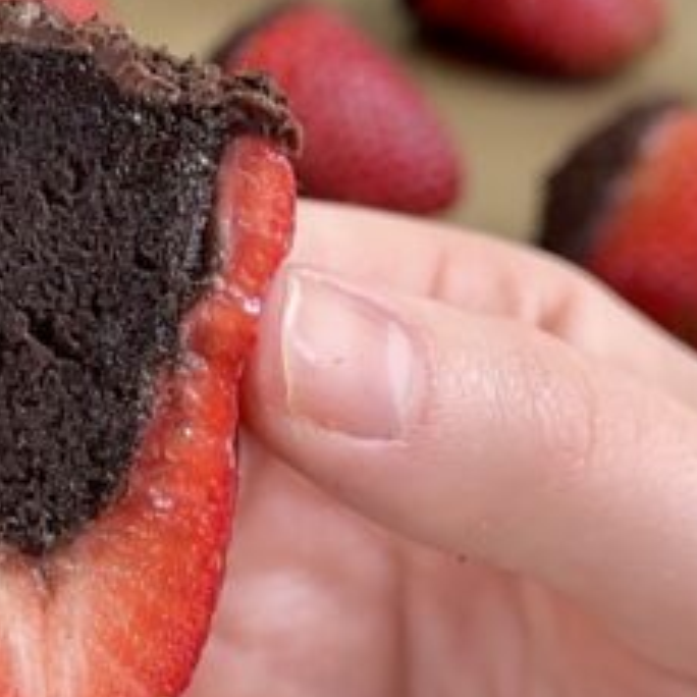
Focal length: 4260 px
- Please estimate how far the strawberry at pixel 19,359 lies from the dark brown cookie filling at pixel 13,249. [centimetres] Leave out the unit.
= 0.7
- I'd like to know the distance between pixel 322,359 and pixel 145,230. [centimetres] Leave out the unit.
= 1.6
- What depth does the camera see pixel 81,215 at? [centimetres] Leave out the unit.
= 27.7
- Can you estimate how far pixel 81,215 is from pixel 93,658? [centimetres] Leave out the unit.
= 2.9
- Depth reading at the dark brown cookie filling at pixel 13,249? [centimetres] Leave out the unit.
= 27.8
